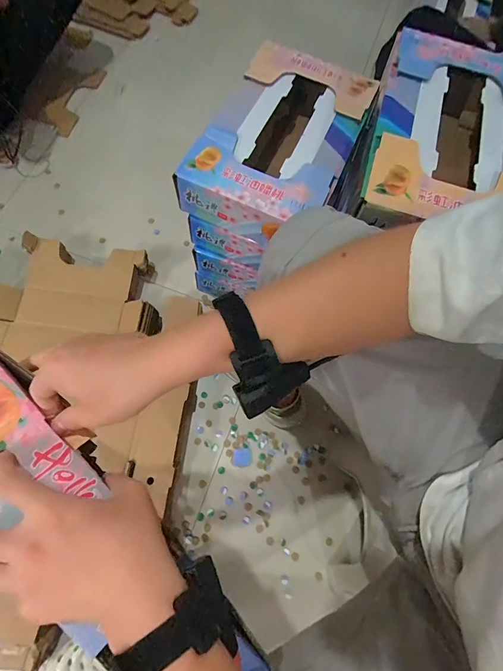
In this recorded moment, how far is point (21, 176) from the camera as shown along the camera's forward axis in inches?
45.29

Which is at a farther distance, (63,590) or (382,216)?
(382,216)

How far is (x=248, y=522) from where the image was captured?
79.8 centimetres

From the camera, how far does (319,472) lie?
2.776ft

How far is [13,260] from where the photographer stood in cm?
100.5

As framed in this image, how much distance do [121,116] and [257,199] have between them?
1086 millimetres

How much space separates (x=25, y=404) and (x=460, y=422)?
44.2 centimetres

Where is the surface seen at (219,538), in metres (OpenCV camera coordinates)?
(-0.070, 0.440, 0.783)

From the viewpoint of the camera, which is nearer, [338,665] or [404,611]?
[338,665]

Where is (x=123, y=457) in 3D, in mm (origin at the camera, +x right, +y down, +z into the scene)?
(-282, 269, 792)

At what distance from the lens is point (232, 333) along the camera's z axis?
0.279 m

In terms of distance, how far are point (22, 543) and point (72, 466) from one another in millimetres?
67

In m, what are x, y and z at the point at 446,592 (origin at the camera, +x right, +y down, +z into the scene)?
(0.198, 0.262, 0.367)

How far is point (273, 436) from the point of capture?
874 millimetres

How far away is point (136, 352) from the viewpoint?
0.286m

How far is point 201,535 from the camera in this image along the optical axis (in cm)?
78.0

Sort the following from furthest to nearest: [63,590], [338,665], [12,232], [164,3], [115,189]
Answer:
1. [164,3]
2. [115,189]
3. [12,232]
4. [338,665]
5. [63,590]

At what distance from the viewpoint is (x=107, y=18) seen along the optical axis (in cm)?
156.1

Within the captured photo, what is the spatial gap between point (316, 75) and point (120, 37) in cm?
128.1

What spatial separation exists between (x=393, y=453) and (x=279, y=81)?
0.762m

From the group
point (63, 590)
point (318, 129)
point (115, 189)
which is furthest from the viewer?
point (115, 189)

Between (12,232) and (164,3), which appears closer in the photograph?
(12,232)

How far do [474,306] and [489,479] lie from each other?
0.218 meters
